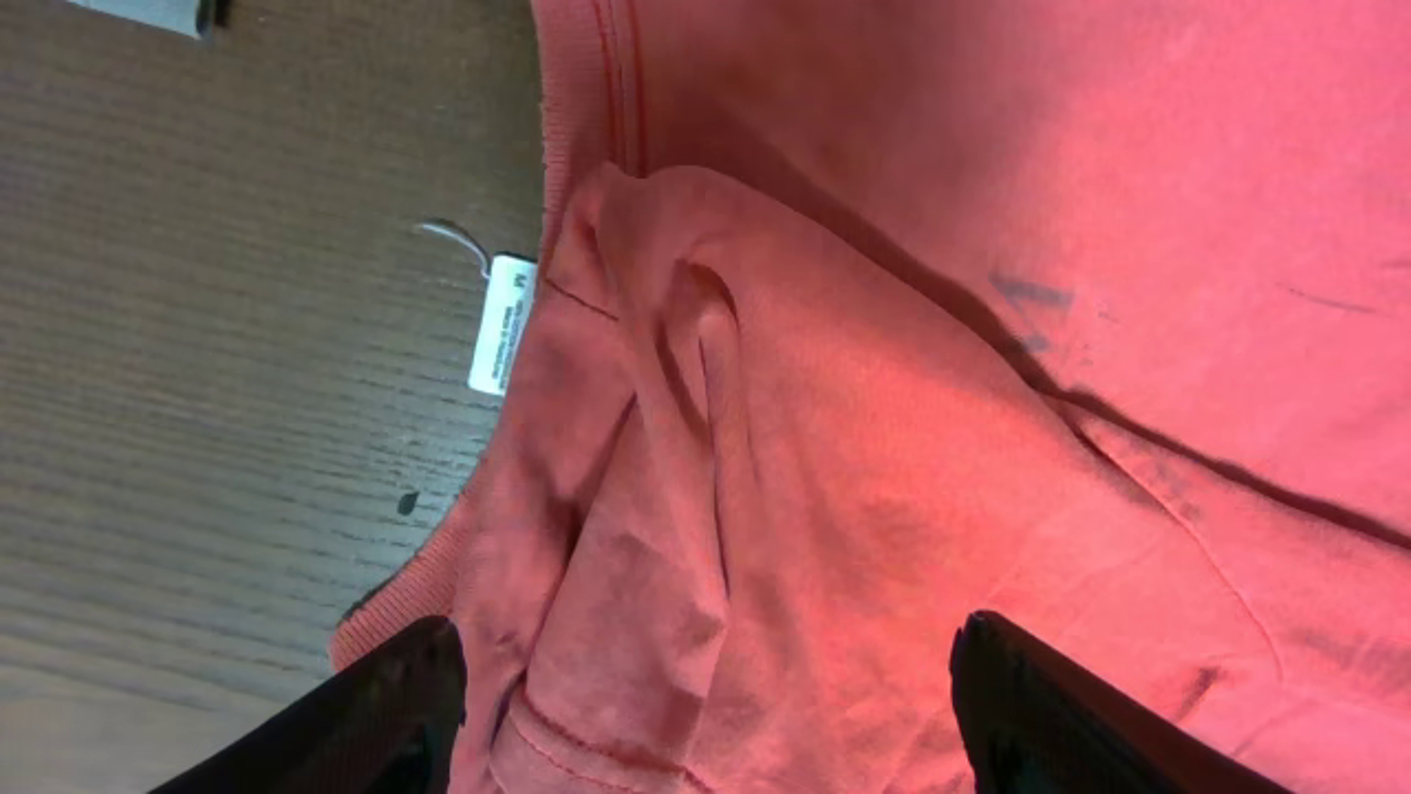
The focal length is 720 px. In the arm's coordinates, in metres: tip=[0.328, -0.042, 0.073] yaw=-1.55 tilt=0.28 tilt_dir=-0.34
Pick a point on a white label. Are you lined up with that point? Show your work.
White label: pixel (512, 272)
Where the gripper would land: (676, 487)
Gap right in the picture ~ -0.037 m
Gap up in the picture ~ 0.047 m
Picture right, in the arm's axes = (cos(yaw), sin(yaw)) = (cos(-1.55), sin(-1.55)) = (0.021, -1.000)
Picture up, in the arm's axes = (-sin(yaw), cos(yaw)) = (1.000, 0.021)
Move = gap right * picture right + gap up * picture up = -0.037 * (0.021, -1.000) + 0.047 * (1.000, 0.021) = (0.046, 0.038) m
Goal = tip + move = (0.328, -0.042) + (0.046, 0.038) = (0.374, -0.004) m
Distance to move = sqrt(0.046**2 + 0.038**2) = 0.060 m
Lined up (within 0.02 m)? 0.060 >= 0.02, so no
